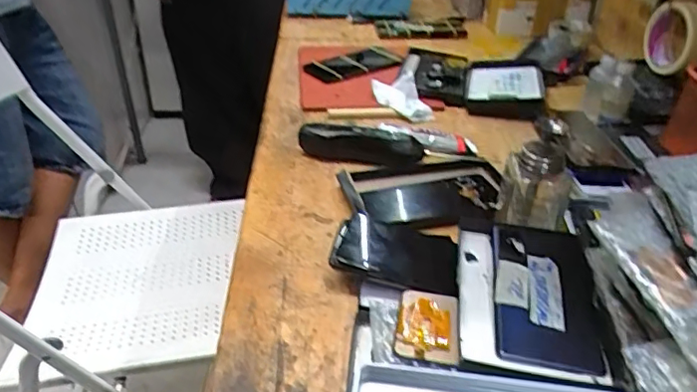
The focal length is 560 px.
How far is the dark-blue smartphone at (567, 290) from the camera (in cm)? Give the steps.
Edge pixels: (549, 230), (549, 368)
Actual span across the view ≈ 10.6 cm
Span in pixels = 368 − 230 = 138 px
Depth = focal length × actual span ÷ span in pixels = 560 × 10.6 ÷ 138 = 43.0 cm
